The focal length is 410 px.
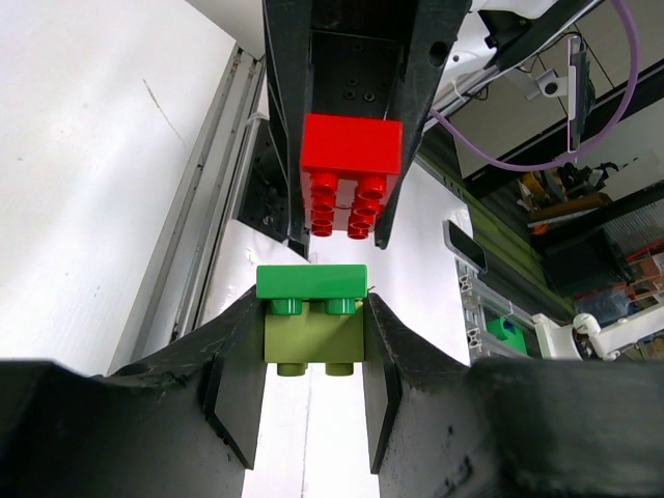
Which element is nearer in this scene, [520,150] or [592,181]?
[520,150]

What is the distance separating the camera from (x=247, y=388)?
10.8cm

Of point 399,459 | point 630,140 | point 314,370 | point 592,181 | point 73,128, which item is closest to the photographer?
point 399,459

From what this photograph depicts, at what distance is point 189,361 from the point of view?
8.0 centimetres

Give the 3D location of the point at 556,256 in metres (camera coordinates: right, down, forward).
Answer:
(2.406, 0.043, 4.333)

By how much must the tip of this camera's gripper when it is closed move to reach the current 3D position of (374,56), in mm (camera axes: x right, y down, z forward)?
(25, -104, 31)

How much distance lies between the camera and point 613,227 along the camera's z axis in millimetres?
4190

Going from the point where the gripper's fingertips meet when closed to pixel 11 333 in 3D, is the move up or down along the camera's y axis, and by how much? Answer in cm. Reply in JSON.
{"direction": "down", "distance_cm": 4.5}

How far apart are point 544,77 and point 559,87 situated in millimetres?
41

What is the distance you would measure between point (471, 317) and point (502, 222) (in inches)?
144.56

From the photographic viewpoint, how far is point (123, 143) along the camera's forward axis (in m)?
0.444

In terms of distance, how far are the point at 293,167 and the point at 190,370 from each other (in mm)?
109

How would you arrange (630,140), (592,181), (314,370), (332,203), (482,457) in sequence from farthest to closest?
(592,181), (630,140), (314,370), (332,203), (482,457)

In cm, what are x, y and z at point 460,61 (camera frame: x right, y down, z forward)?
(14.4, -21.5, 45.5)

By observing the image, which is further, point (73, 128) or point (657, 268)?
point (657, 268)

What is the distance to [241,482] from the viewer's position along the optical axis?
103mm

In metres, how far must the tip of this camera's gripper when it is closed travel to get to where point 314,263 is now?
0.423

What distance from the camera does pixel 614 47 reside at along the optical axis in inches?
117.48

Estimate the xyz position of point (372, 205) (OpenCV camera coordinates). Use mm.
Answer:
(15, -17, 145)

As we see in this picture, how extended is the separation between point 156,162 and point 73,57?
143 mm

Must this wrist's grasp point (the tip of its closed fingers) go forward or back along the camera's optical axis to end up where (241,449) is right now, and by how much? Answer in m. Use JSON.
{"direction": "back", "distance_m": 0.049}

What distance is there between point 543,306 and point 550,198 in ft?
5.092

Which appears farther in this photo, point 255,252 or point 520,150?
point 520,150

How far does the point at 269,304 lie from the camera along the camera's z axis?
5.05 inches

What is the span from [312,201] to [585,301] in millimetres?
5251

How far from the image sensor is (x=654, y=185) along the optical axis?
154.69 inches

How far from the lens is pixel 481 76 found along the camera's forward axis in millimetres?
707
